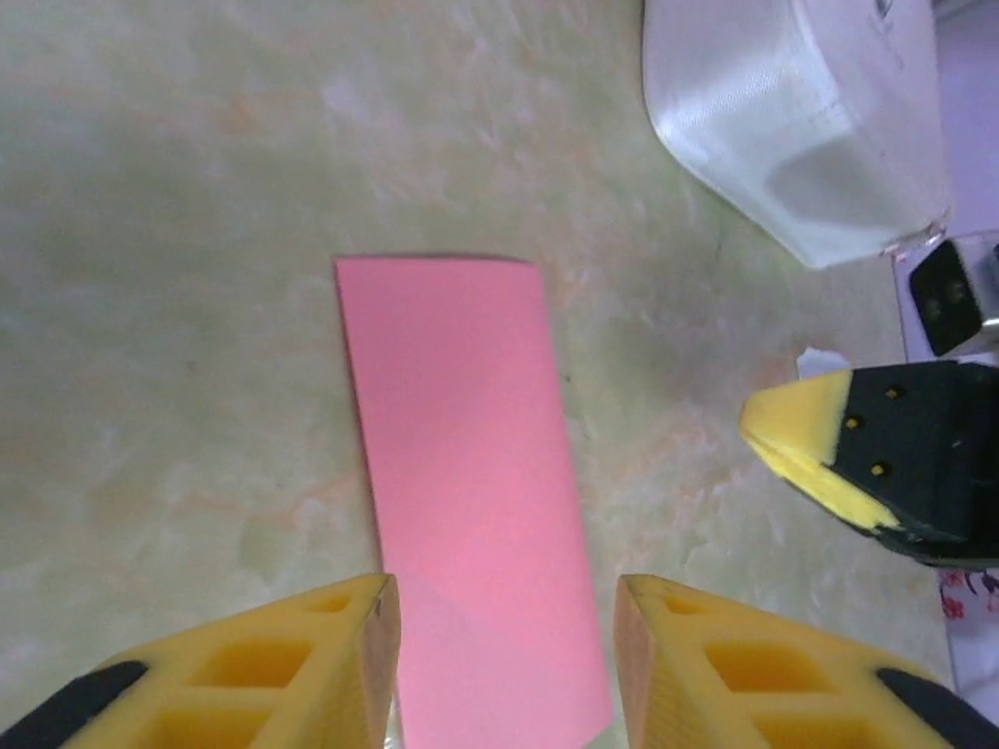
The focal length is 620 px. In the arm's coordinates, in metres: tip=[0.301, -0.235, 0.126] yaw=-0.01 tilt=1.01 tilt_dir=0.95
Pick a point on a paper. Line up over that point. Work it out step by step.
Paper: pixel (470, 470)
Going straight down, the gripper lands at: (244, 546)
Gap right in the picture ≈ 0.082 m
Gap up in the picture ≈ 0.029 m
Picture right, in the arm's axes = (cos(yaw), sin(yaw)) = (cos(-0.01), sin(-0.01)) = (1.000, -0.010)
Picture up, in the arm's axes = (-sin(yaw), cos(yaw)) = (0.010, 1.000)
Move = gap right · picture right + gap up · picture up = 0.082 · (1.000, -0.010) + 0.029 · (0.010, 1.000) = (0.082, 0.028) m
Goal = tip + move = (0.301, -0.235) + (0.082, 0.028) = (0.383, -0.207) m
Length of the move = √(0.082² + 0.028²) = 0.087 m
Lined up already (within 0.02 m)? 0.087 ≥ 0.02, so no
